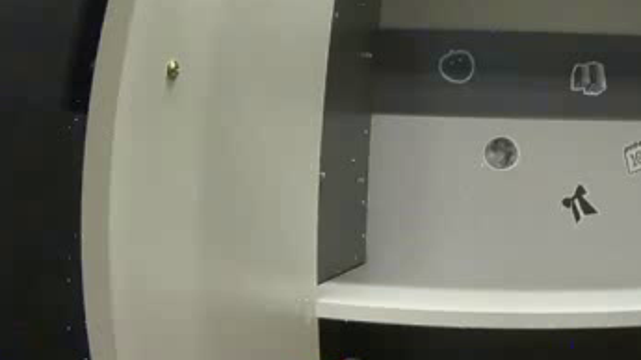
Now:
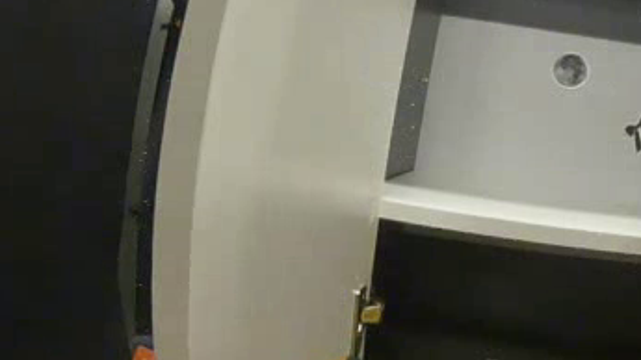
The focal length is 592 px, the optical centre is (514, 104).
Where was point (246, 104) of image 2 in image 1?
[145, 254]
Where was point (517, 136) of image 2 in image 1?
[458, 220]
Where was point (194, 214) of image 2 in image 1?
[115, 348]
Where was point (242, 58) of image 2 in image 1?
[133, 219]
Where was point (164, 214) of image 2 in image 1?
[94, 348]
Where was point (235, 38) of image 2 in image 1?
[122, 204]
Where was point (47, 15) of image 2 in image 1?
[7, 137]
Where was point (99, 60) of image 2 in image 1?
[62, 176]
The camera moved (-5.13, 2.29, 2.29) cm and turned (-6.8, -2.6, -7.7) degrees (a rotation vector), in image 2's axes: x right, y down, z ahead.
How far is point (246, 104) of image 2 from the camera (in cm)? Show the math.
Match in image 1: (145, 254)
Lens distortion: too large to triangulate
Estimated depth: about 17.4 cm
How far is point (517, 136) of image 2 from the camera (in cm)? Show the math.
Match in image 1: (458, 220)
Lens distortion: too large to triangulate
Estimated depth: about 65.9 cm
